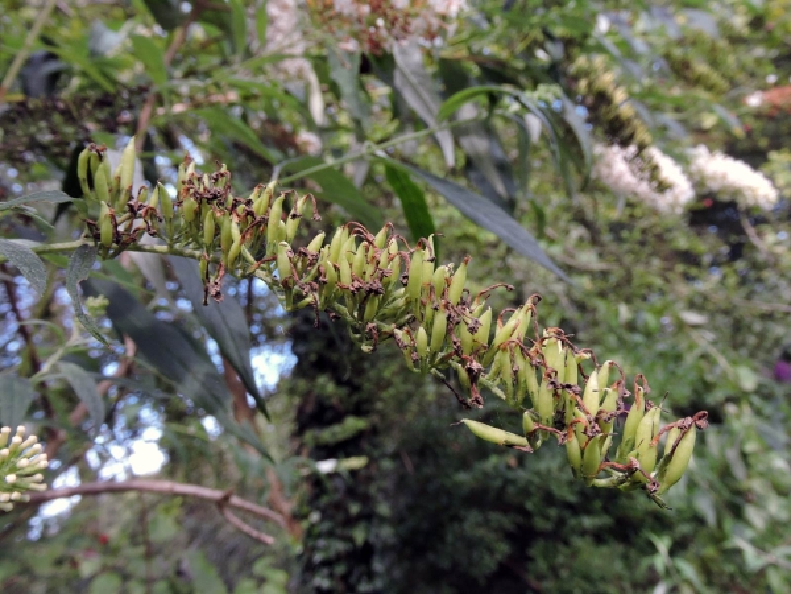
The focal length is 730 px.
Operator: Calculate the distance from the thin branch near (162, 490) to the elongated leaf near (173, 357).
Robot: approximately 74 mm
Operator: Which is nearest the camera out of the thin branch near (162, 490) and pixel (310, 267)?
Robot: pixel (310, 267)
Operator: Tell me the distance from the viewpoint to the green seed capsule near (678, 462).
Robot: approximately 90 mm
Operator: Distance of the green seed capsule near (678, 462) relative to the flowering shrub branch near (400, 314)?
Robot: approximately 40 mm
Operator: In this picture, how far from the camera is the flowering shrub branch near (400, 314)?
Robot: approximately 102 mm
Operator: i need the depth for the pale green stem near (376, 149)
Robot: approximately 156 mm
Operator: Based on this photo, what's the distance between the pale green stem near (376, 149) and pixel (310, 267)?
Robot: approximately 64 mm
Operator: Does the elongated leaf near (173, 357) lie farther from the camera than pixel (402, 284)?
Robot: yes
